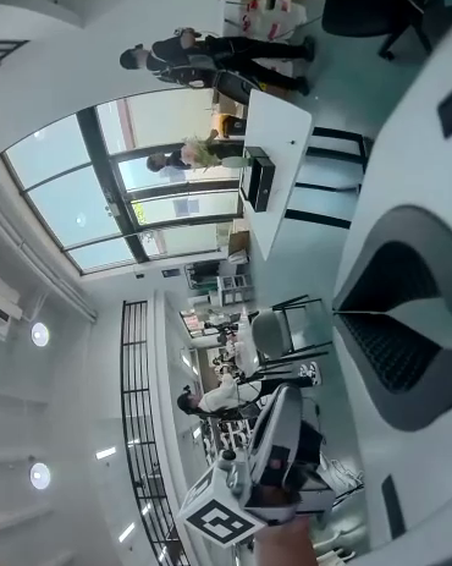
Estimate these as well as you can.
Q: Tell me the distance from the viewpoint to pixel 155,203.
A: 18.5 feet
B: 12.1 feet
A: B
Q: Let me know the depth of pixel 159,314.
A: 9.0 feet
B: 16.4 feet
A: B
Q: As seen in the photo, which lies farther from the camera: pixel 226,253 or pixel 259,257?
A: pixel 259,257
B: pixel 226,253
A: B
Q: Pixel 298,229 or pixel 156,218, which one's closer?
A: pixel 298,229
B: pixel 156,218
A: A
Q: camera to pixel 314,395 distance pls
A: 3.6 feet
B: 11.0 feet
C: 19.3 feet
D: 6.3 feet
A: D
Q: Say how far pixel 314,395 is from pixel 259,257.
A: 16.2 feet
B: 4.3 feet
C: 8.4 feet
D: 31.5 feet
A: C
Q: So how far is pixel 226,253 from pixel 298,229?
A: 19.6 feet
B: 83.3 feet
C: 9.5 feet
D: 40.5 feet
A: C
